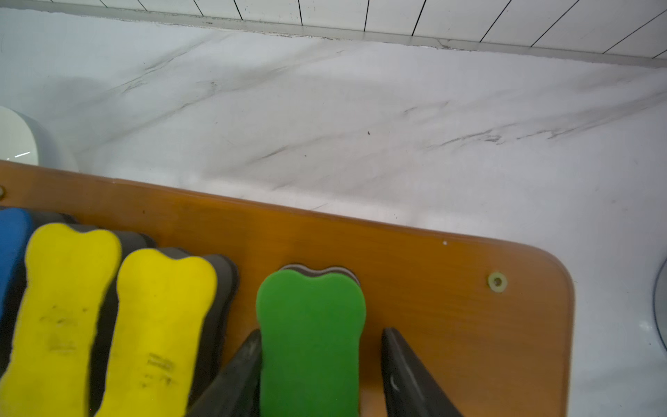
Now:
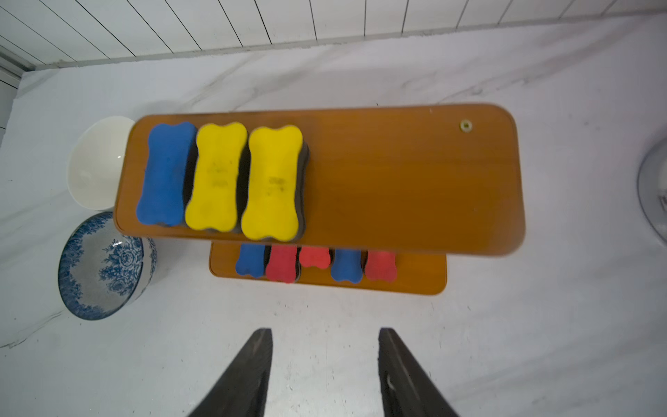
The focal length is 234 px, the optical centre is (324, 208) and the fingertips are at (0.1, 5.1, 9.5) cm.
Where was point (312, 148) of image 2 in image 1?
[243, 272]
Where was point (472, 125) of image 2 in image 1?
[507, 283]
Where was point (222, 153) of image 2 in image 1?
[70, 288]
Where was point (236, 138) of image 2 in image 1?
[99, 262]
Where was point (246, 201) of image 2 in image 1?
[102, 394]
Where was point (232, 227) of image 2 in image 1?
out of view
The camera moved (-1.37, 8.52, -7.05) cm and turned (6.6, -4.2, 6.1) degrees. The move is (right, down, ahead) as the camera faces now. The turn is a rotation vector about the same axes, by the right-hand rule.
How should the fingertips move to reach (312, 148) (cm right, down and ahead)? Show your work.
Match in image 1: (243, 272)
Lens distortion: small
Without the rotation = (243, 272) rotated by (-6.6, 4.2, -6.1) degrees = (268, 308)
Disparity in y = 308 - 148 = 160 px
Pixels from centre = 308 - 208 = 100 px
Depth = (focal length * move down - pixels from centre * move ahead) / disparity = (234 * 8.52 - 100 * (-7.05)) / 160 = (1993.68 - (-705)) / 160 = 2698.68 / 160 = 16.9 cm
Right of the camera: about -0.9 cm
Down from the camera: about -4.1 cm
Offset = (right, down, depth) - fingertips = (-0.9, -4.1, 16.9) - (0.1, 5.1, 9.5) = (-1.0, -9.2, 7.4) cm
Between the fingers? no
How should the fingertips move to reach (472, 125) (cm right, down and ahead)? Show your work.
Match in image 1: (507, 283)
Lens distortion: small
Without the rotation = (507, 283) rotated by (-6.6, 4.2, -6.1) degrees = (555, 297)
Disparity in y = 297 - 125 = 172 px
Pixels from centre = 297 - 208 = 89 px
Depth = (focal length * move down - pixels from centre * move ahead) / disparity = (234 * 8.52 - 89 * (-7.05)) / 172 = (1993.68 - (-627.45)) / 172 = 2621.13 / 172 = 15.2 cm
Right of the camera: about 9.6 cm
Down from the camera: about -5.0 cm
Offset = (right, down, depth) - fingertips = (9.6, -5.0, 15.2) - (0.1, 5.1, 9.5) = (9.5, -10.1, 5.7) cm
Between the fingers? no
